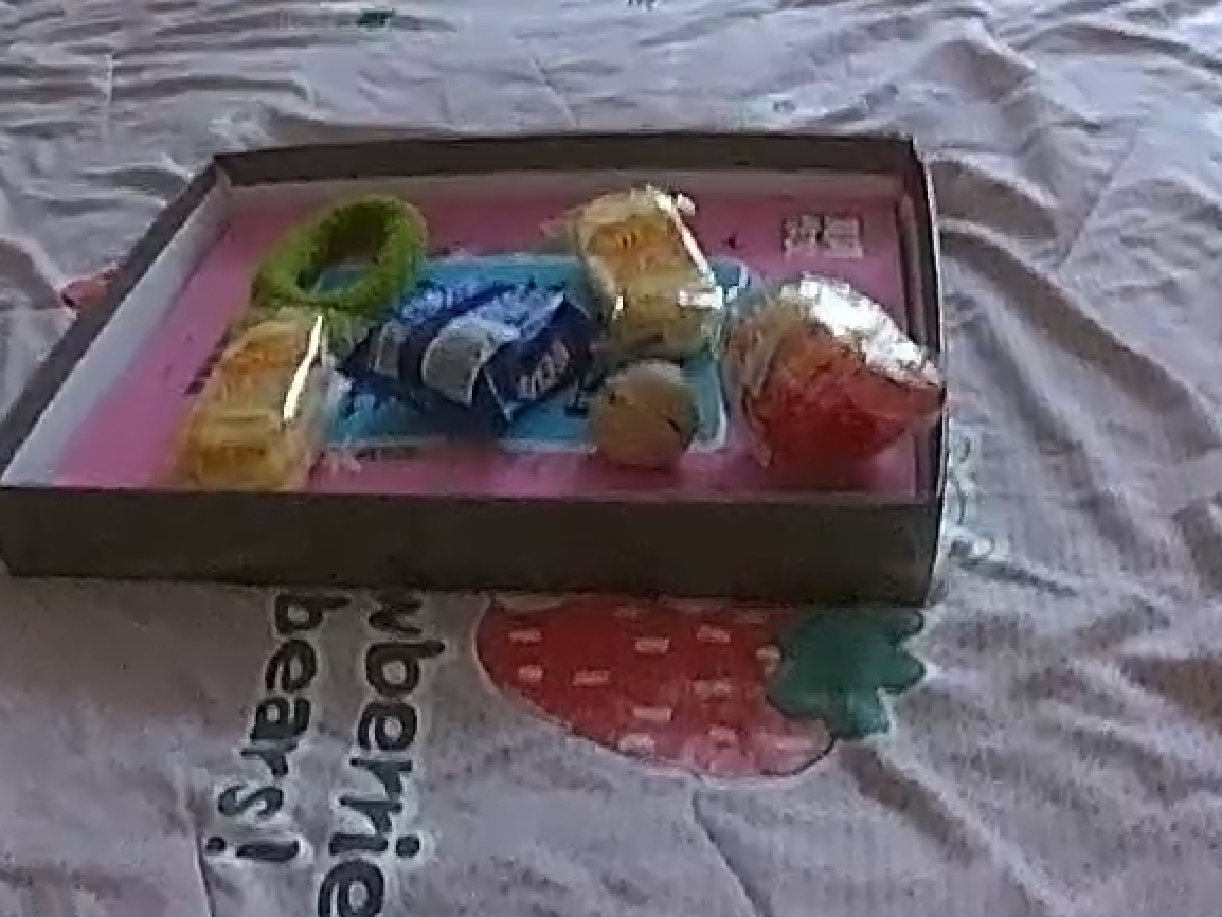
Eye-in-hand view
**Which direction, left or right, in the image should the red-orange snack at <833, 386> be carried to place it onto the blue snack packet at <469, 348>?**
left

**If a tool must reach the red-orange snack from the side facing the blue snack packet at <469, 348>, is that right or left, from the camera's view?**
left

